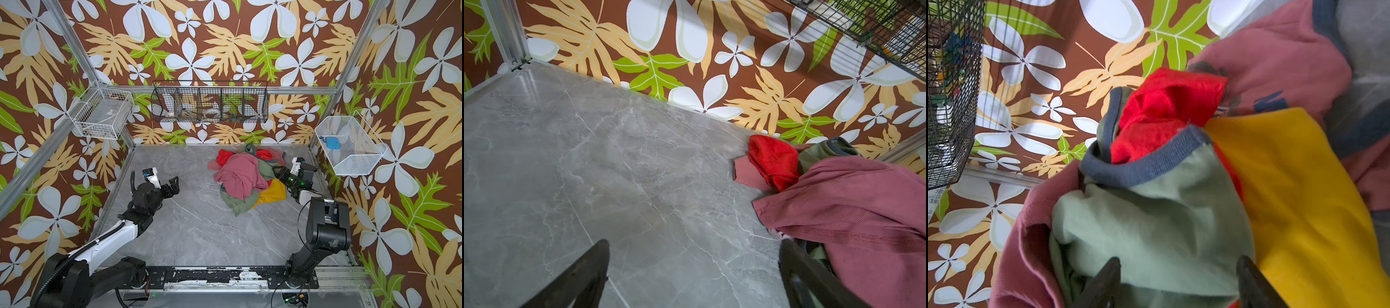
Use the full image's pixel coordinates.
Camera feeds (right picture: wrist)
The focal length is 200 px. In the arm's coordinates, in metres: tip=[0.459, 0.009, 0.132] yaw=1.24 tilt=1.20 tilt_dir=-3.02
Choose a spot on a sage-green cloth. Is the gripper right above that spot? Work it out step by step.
Sage-green cloth: pixel (1154, 219)
Where the gripper would land: (1203, 268)
Error right in the picture ≈ -0.023 m
Error up in the picture ≈ 0.025 m
Picture right, in the arm's axes = (cos(yaw), sin(yaw)) = (cos(1.24), sin(1.24)) = (0.325, 0.946)
Picture up, in the arm's axes = (-sin(yaw), cos(yaw)) = (-0.946, 0.325)
Move = error right × picture right + error up × picture up = -0.023 × (0.325, 0.946) + 0.025 × (-0.946, 0.325) = (-0.031, -0.014) m
New position = tip + move = (0.459, 0.009) + (-0.031, -0.014) = (0.428, -0.005) m
Distance to move = √((-0.031)² + (-0.014)²) = 0.034 m
Lined up (within 0.02 m)? 0.034 ≥ 0.02, so no
